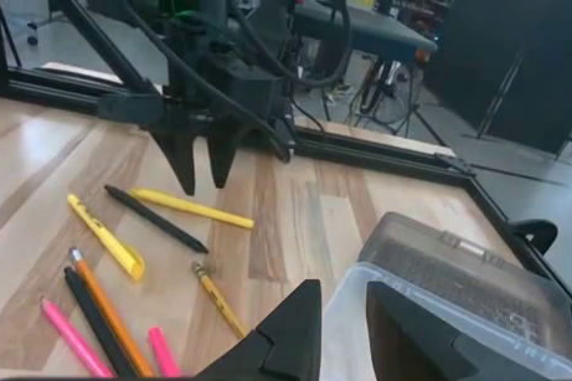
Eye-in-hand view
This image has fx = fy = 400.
Centring the dark pen at pixel x=122, y=196 horizontally in the photo means moving it to the right.
If the yellow pencil at pixel x=221, y=303 were picked up and set down at the dark pen at pixel x=122, y=196, it would have traveled across the image to the left.
Sliding the yellow pencil at pixel x=221, y=303 over to the dark pen at pixel x=122, y=196 would move it in the image in this vertical direction: up.
